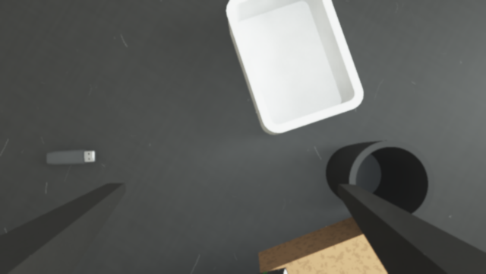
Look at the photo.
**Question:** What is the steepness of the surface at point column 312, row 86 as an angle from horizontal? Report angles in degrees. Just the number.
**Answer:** 0

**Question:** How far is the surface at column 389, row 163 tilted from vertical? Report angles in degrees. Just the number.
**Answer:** 3

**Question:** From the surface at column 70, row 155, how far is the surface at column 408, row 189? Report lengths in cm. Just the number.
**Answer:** 23

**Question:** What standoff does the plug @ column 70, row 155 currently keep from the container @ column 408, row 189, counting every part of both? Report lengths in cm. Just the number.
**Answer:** 17

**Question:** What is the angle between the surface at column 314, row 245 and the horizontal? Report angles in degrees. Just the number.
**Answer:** 90

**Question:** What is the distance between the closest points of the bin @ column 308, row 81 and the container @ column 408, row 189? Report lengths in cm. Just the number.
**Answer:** 2

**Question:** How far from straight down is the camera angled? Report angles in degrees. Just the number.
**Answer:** 3

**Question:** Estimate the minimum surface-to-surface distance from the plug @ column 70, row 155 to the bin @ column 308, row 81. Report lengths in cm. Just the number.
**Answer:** 12

